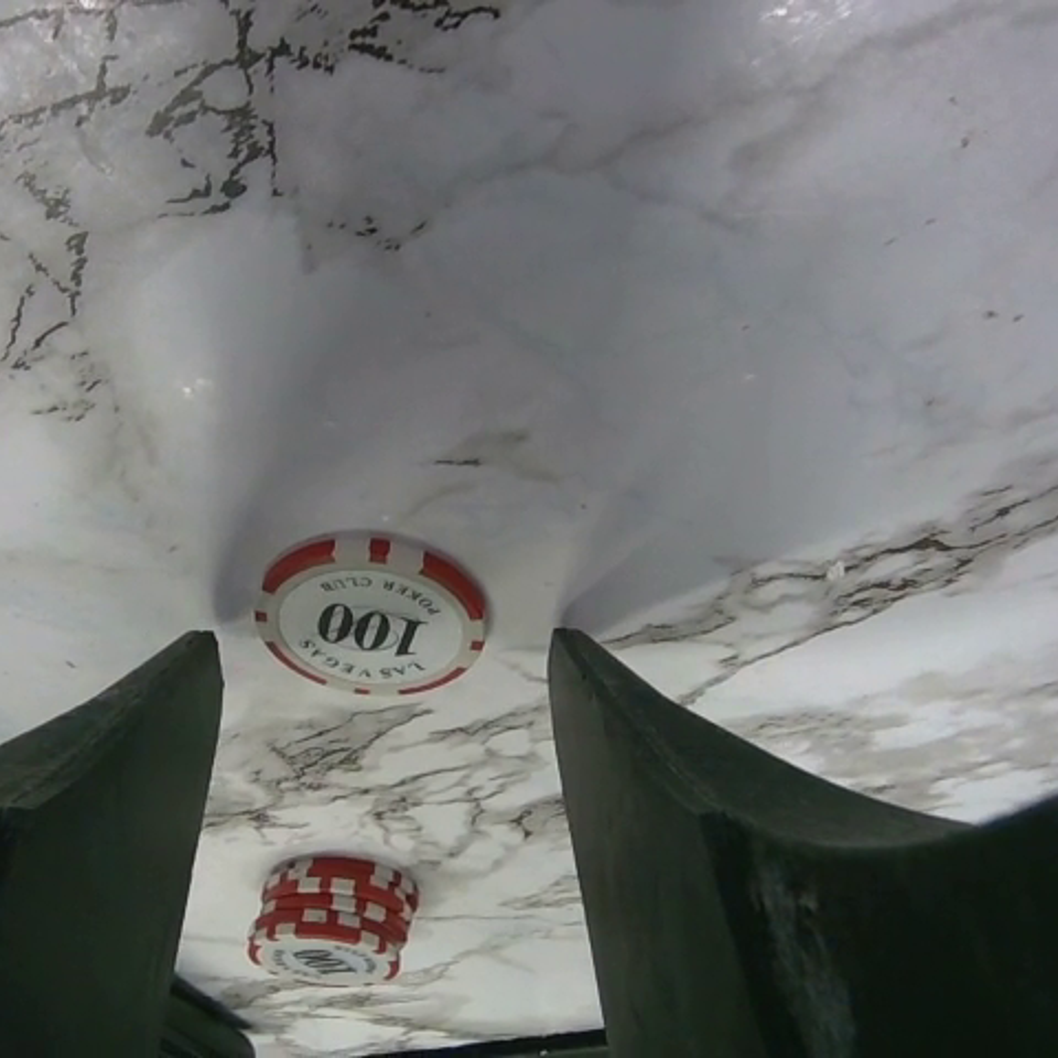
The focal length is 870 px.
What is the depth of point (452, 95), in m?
0.089
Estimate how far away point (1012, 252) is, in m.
0.097
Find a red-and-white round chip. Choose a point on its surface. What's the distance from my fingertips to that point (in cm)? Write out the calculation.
Where the fingertips would meet: at (384, 648), depth ≈ 14.9 cm
Red-and-white round chip: at (362, 611), depth ≈ 14.6 cm
Ahead = object depth − fingertip depth = 14.6 − 14.9 = -0.3 cm
Right of the fingertips ≈ -0.4 cm
Down from the fingertips ≈ -0.6 cm
Total distance = √(ahead² + right² + down²) = √((-0.3)² + (-0.4)² + (-0.6)²) = 0.8 cm
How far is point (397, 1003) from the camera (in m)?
0.313
